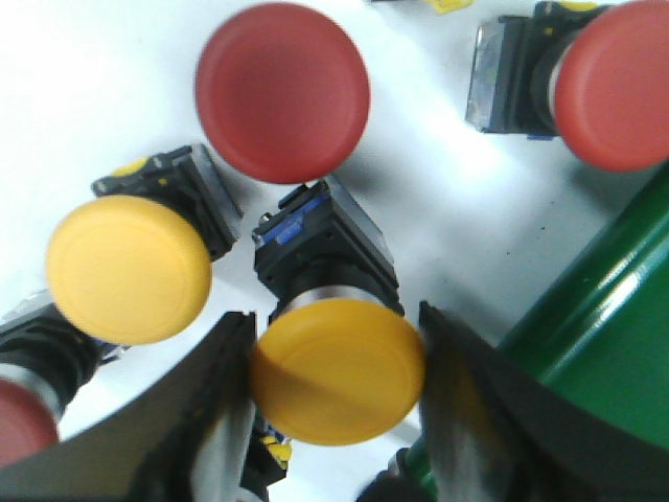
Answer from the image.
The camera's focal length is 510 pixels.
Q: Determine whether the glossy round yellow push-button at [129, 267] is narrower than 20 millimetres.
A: No
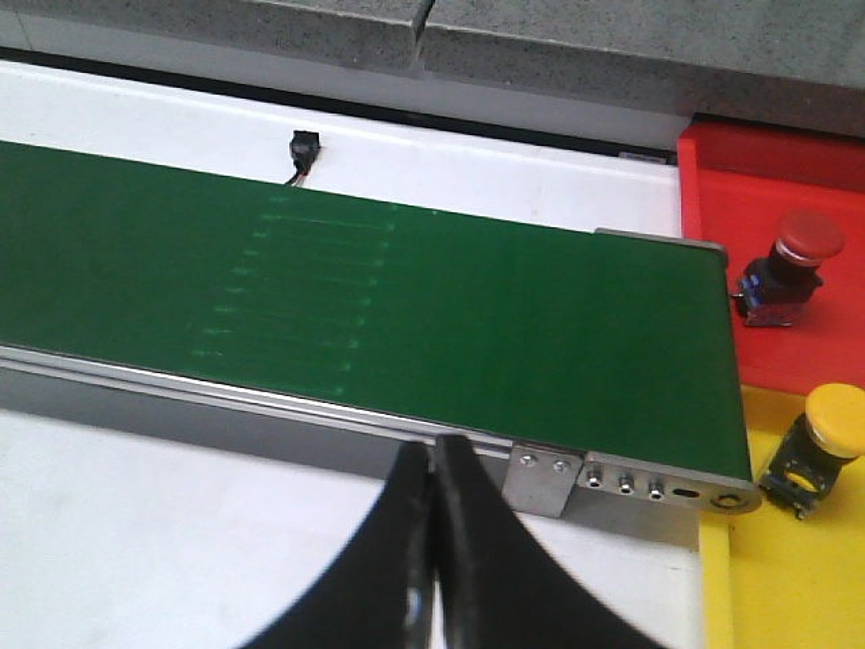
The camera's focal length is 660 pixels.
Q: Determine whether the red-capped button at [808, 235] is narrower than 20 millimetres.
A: No
